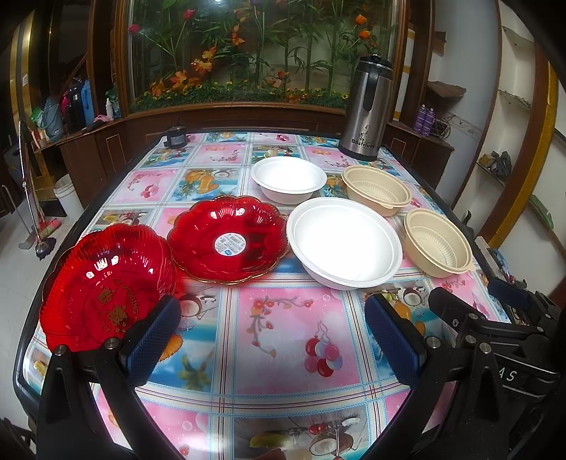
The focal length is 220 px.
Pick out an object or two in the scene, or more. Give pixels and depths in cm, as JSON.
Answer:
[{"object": "small dark jar", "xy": [176, 137], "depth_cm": 53.5}, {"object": "large white bowl", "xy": [345, 244], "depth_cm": 31.5}, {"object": "table", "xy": [283, 372], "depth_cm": 18.1}, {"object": "steel thermos jug", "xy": [368, 110], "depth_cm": 45.6}, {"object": "sticker", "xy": [228, 239], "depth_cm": 30.8}, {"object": "small white bowl", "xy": [288, 179], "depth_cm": 41.0}]

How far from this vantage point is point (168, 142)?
543 millimetres

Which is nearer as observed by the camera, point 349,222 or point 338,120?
point 349,222

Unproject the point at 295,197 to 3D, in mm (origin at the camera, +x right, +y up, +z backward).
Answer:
(37, 55, -346)

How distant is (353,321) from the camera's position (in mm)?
225

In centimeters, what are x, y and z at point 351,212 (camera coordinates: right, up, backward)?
(11.5, 2.8, -30.2)

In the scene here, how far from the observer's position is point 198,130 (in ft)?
2.111

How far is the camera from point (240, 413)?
0.471 feet

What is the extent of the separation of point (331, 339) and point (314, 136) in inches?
25.06

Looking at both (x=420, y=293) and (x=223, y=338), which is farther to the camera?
(x=420, y=293)

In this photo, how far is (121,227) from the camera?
0.801 ft

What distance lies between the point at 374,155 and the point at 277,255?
0.488 m

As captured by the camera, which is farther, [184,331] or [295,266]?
[295,266]

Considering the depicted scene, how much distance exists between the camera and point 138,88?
1.024m

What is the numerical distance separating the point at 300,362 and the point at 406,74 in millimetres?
1860

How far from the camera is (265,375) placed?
0.178m

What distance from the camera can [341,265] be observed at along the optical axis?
0.941 feet

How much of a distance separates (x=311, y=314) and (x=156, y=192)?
361mm
